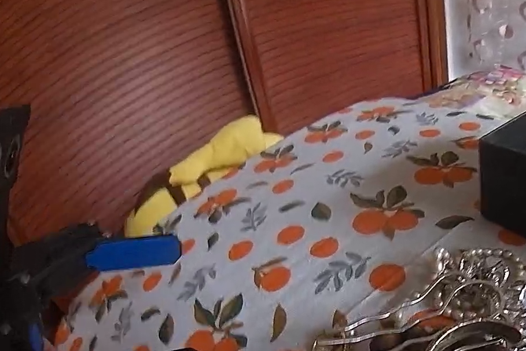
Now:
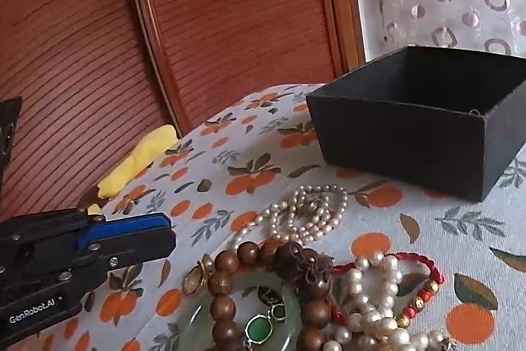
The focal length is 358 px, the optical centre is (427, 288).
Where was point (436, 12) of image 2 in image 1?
[524, 34]
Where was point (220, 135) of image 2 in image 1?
[330, 147]
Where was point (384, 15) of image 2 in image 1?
[471, 31]
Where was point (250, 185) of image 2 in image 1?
[386, 225]
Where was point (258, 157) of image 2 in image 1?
[389, 189]
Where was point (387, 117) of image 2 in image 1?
out of view
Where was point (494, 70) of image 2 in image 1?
out of view
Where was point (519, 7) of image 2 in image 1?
out of view
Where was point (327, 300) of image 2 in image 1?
out of view
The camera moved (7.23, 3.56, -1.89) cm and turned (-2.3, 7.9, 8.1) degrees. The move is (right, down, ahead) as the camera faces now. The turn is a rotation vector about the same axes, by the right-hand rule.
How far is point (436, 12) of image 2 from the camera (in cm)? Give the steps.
Match in image 1: (524, 34)
Lens distortion: too large to triangulate
Depth ≈ 163.4 cm
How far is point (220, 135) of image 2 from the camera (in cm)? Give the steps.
Match in image 1: (330, 147)
Lens distortion: too large to triangulate
Depth ≈ 32.3 cm
